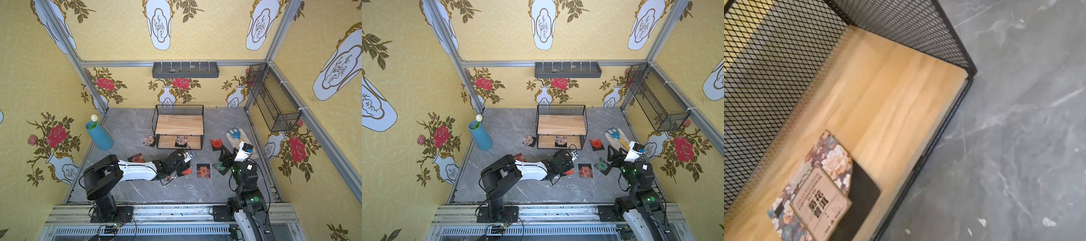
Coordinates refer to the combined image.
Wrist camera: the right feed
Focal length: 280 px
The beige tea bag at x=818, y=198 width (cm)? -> Approximately 3.8 cm
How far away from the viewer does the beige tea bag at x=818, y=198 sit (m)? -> Approximately 0.204 m
